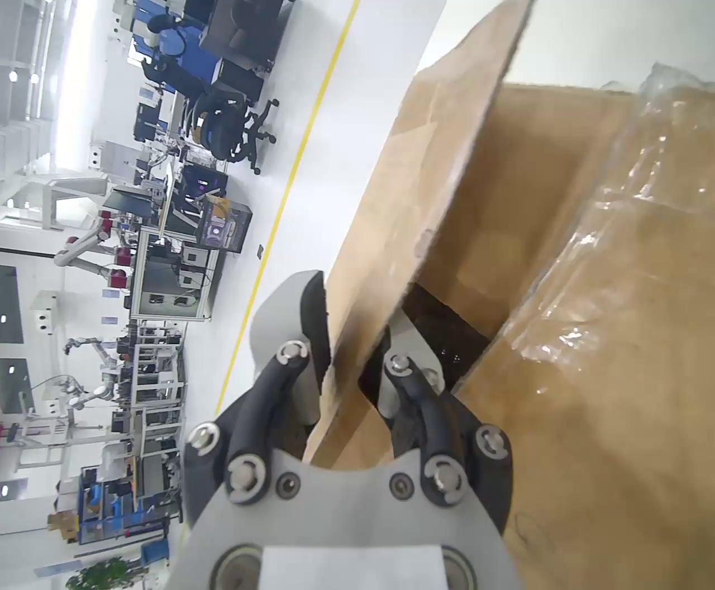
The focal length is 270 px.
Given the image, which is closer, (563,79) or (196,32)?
(563,79)

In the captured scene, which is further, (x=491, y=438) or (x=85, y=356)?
(x=85, y=356)

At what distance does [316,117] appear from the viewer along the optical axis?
1923 millimetres

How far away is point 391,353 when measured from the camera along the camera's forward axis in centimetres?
9.4

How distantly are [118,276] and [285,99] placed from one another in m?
2.728

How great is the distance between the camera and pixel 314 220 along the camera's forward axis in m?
1.785

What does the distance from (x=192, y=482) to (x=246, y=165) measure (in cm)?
358.8

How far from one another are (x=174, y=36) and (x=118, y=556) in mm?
7835

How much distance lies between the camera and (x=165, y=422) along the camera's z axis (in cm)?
428.3

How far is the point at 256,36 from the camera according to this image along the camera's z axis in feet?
8.387

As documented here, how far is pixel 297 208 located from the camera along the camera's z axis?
198.6 centimetres

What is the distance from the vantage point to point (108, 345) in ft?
14.963

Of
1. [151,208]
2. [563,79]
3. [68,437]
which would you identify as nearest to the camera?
[563,79]

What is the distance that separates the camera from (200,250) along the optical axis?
3.096 meters

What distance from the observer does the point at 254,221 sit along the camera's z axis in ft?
8.619

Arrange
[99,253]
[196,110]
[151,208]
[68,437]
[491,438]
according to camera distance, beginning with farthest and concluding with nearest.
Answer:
1. [68,437]
2. [99,253]
3. [151,208]
4. [196,110]
5. [491,438]

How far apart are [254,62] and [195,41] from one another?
853mm

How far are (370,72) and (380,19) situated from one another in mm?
352

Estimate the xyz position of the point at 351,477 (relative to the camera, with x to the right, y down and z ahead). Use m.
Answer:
(0.001, 0.043, 0.062)

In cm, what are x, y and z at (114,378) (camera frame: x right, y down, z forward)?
(-374.9, 128.1, 406.9)

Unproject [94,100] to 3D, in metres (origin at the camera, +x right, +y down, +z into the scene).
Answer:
(-5.056, -3.926, 4.770)

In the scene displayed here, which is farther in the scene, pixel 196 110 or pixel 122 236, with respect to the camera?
pixel 122 236

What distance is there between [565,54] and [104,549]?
287.10 inches
